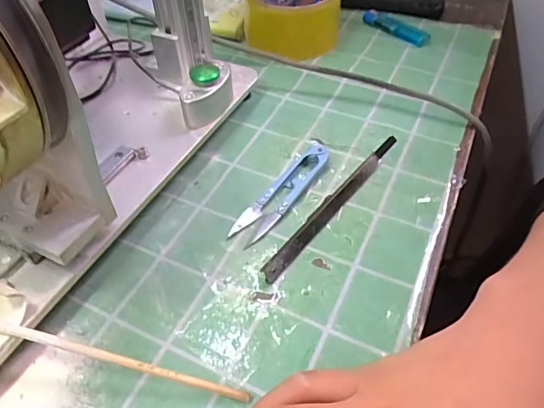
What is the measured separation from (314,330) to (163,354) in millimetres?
85

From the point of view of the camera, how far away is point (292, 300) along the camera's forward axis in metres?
0.266

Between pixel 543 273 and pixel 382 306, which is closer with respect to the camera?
pixel 543 273

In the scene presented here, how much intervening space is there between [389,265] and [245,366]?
0.109 meters

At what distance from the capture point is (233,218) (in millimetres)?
309

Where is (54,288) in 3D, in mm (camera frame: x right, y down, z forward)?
(-121, 47, 249)

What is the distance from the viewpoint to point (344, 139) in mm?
362

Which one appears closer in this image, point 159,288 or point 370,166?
point 159,288

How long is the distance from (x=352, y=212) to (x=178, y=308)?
0.133 meters

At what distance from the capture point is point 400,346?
0.803ft

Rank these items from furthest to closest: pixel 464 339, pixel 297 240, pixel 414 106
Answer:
pixel 414 106 > pixel 297 240 > pixel 464 339

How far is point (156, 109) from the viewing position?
36.0 centimetres

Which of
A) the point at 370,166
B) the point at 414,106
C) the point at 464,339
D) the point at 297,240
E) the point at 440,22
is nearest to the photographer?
the point at 464,339

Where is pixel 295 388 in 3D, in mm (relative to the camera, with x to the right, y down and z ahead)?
(11, 86, 208)

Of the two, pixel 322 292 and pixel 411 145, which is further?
pixel 411 145

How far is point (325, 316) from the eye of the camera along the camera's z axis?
25.9cm

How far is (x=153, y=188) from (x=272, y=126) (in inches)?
4.62

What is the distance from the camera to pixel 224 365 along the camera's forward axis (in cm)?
23.9

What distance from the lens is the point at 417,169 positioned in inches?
13.39

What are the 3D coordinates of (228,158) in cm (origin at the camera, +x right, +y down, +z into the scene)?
(-3.4, -3.5, 35.0)

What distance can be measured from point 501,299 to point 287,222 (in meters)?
0.140

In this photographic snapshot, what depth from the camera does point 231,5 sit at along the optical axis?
500 millimetres

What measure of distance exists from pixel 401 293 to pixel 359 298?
0.087 feet
